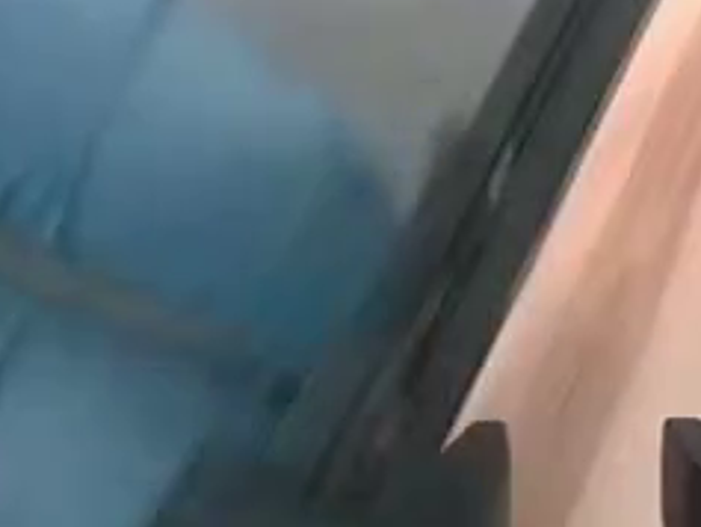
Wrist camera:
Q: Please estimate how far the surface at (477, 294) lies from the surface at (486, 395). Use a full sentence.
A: The 3D distance between the surface at (477, 294) and the surface at (486, 395) comes to 2 cm.
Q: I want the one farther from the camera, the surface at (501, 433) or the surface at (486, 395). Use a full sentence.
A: Of the surface at (501, 433) and the surface at (486, 395), the more remote from the camera is the surface at (486, 395).
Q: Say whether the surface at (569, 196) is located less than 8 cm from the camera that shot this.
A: no
